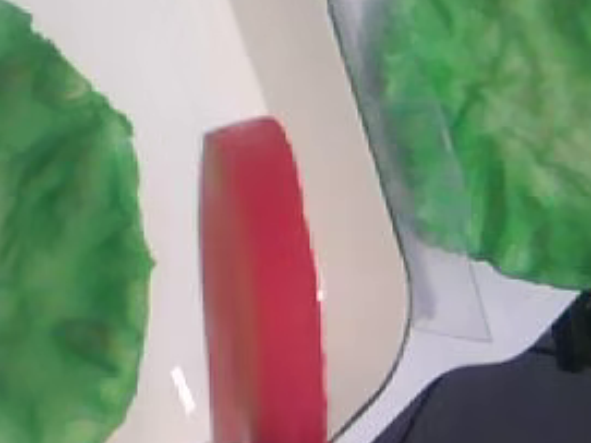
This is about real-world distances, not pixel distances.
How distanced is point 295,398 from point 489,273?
0.885ft

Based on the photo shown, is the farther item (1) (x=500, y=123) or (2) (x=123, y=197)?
(1) (x=500, y=123)

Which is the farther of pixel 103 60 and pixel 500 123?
pixel 500 123

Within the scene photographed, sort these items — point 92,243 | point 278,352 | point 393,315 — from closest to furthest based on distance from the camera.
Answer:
point 278,352 → point 92,243 → point 393,315

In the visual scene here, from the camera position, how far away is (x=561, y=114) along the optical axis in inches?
11.84

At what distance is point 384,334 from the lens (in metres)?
0.297

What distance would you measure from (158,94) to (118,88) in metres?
0.012

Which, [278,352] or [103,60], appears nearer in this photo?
[278,352]

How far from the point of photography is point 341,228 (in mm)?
294

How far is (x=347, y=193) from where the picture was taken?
0.941 feet

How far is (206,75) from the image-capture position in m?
0.266

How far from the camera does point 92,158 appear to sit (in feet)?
0.717

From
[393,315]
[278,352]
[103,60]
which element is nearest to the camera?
[278,352]

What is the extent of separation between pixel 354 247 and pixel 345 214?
10 millimetres

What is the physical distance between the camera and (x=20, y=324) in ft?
0.700

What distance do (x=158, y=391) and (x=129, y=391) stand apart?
3.7 centimetres

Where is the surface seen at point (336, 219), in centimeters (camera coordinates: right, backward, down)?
(1.1, -29.3, -0.1)

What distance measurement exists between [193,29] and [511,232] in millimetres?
126

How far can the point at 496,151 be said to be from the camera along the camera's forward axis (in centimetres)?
31.8

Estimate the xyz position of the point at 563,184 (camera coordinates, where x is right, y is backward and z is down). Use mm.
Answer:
(78, -313, -11)

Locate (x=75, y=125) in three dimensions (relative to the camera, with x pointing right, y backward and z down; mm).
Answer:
(-44, -215, -19)

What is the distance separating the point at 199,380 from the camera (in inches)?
10.90

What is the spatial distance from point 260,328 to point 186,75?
16.2 centimetres
